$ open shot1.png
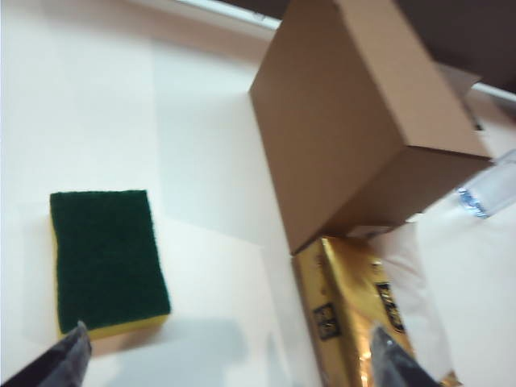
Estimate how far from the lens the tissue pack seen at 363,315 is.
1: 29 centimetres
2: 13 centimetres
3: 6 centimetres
1
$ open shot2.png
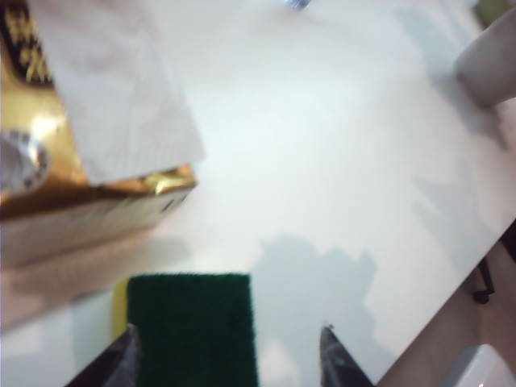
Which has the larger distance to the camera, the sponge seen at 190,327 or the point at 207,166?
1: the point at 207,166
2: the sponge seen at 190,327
1
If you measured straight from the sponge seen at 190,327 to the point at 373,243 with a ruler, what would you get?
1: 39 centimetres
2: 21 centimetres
2
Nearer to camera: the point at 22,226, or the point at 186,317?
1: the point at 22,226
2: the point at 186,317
1
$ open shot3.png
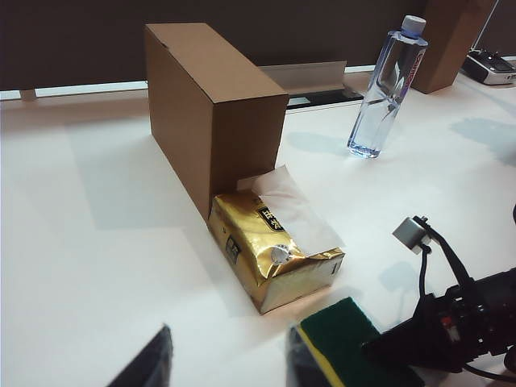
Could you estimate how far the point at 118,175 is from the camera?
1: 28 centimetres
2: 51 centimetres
2
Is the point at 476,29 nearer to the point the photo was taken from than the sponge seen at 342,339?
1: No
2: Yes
1
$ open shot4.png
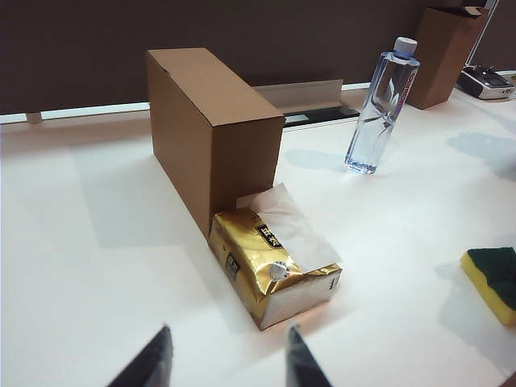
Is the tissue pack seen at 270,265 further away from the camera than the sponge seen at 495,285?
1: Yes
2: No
2
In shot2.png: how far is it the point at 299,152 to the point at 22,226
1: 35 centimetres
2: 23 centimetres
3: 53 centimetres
2
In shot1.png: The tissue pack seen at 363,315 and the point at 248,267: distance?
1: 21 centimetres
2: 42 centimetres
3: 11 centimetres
3
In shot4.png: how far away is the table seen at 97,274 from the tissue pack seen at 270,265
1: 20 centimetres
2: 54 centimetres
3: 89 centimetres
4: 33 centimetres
1
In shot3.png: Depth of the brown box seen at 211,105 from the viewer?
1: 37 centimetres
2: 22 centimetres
1
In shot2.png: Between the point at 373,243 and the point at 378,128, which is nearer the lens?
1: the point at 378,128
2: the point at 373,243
2
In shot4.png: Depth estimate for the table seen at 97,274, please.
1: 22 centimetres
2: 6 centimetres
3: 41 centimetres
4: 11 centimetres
3
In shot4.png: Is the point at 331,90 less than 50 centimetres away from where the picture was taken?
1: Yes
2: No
2
